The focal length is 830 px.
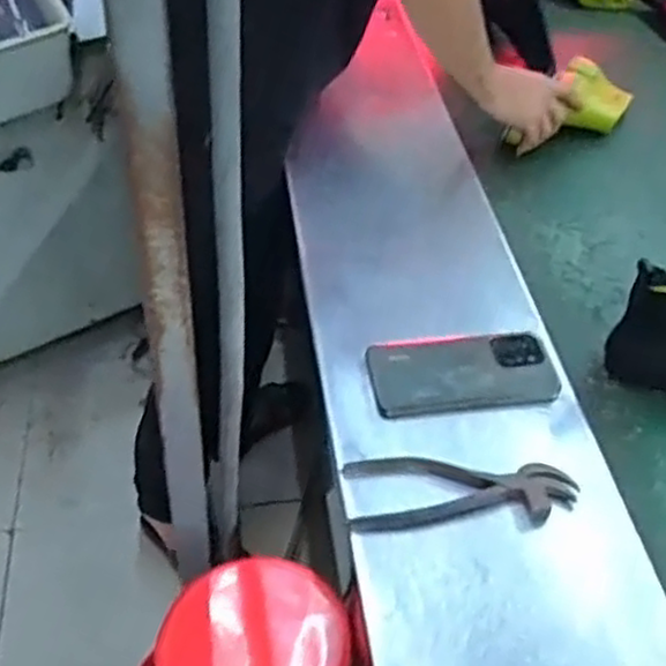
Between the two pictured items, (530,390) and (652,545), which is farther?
(530,390)

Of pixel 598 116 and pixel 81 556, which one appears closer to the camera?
pixel 598 116

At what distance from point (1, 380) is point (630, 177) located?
1272 millimetres

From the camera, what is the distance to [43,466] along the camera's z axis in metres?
1.573

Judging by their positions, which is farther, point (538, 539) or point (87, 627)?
point (87, 627)

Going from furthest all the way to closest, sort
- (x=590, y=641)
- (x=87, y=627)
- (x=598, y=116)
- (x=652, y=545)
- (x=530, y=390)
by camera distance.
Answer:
(x=87, y=627) → (x=598, y=116) → (x=530, y=390) → (x=652, y=545) → (x=590, y=641)

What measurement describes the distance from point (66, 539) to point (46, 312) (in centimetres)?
44.4

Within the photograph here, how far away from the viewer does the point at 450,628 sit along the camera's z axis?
0.609 metres

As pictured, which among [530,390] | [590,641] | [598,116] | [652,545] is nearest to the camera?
[590,641]

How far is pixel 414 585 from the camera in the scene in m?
0.630

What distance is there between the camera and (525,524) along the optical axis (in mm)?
670

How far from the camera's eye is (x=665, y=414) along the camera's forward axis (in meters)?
0.797

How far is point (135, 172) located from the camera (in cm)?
45.1

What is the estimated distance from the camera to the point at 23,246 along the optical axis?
149.8cm

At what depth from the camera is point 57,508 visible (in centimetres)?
151.3

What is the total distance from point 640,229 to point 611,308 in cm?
15.0

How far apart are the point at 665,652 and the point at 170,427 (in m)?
0.397

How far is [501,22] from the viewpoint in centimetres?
128.6

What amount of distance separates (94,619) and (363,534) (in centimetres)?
92.4

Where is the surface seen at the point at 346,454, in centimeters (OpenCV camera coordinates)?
(1.2, 10.1, 69.2)

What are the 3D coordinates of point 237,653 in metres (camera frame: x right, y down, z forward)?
(-0.072, 0.241, 0.625)

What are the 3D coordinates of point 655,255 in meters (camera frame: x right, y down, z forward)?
(0.372, -0.089, 0.945)

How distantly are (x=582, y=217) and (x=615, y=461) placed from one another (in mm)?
360
